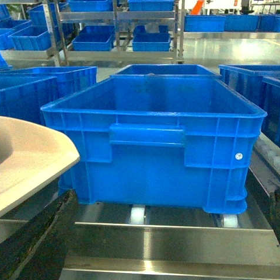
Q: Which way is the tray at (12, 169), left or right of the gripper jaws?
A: Left
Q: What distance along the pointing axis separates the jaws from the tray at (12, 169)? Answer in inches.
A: 6.1 inches
